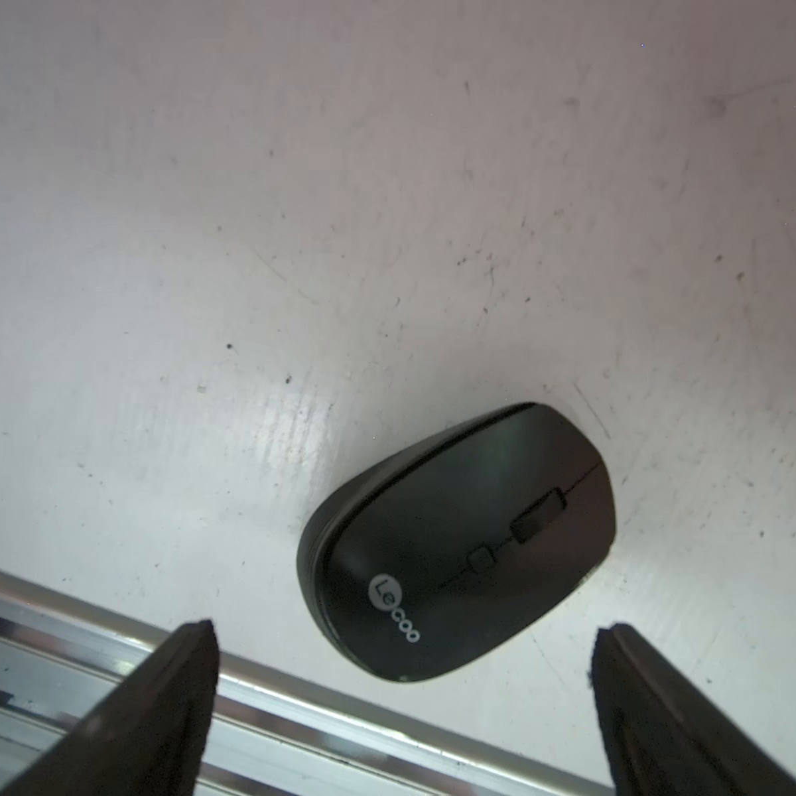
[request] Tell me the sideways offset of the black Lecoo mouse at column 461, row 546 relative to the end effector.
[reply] right: 1.2 cm
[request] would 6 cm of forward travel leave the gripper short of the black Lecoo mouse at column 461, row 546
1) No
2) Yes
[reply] 1
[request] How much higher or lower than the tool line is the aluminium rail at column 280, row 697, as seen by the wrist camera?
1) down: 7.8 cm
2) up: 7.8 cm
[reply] 1
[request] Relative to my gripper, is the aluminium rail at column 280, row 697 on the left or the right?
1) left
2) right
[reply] 1
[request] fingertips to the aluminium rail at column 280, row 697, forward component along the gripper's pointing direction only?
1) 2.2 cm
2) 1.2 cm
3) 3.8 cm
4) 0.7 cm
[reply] 3
